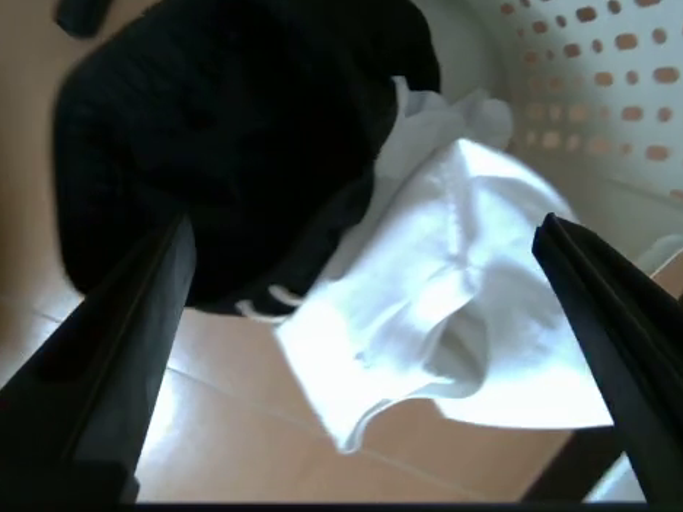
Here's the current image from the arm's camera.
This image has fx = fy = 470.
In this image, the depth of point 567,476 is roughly 85.7 centimeters.
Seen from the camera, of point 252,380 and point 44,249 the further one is point 252,380.
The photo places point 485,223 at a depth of 31.0 centimeters.
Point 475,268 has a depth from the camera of 29.8 centimeters.
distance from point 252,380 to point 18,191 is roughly 38.5 centimeters
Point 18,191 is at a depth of 54.9 centimeters.
